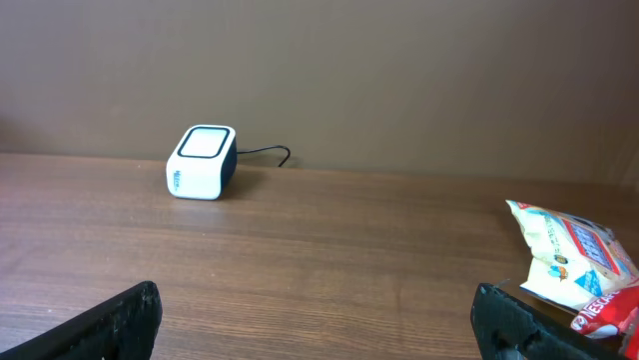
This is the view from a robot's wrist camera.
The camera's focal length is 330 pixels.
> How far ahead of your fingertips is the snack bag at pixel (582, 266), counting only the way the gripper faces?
Approximately 0.193 m
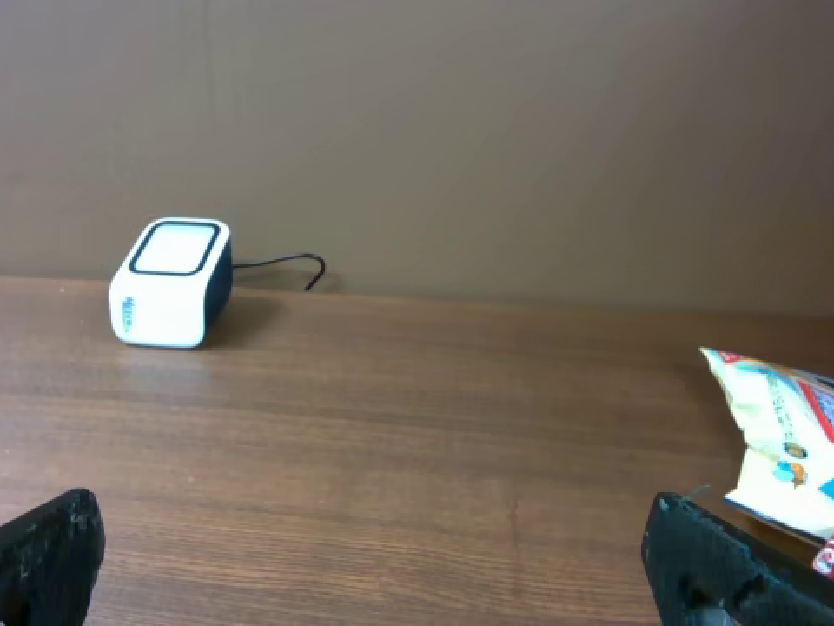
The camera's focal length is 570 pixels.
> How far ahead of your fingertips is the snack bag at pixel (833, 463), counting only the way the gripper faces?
Approximately 0.194 m
